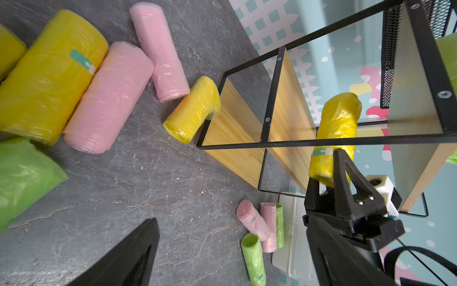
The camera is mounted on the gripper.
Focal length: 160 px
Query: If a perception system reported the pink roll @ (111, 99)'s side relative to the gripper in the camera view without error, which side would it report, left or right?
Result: Left
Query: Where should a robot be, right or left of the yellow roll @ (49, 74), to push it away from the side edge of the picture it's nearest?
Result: Left
